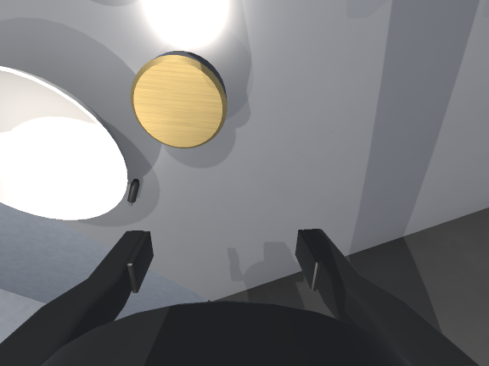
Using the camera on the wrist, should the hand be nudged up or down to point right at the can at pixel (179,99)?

Up.

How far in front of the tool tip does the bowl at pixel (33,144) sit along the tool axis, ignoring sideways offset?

Approximately 14.8 cm.

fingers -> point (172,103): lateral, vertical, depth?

4.4 cm left, then 6.0 cm up, then 10.3 cm forward.

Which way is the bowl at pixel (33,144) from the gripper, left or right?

Left.

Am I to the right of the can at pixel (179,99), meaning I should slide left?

Yes.

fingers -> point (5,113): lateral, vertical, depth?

22.3 cm left, then 5.0 cm up, then 13.4 cm forward.

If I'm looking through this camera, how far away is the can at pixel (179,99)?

Approximately 17.4 cm.

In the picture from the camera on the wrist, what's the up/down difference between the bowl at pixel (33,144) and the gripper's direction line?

1.4 cm up.

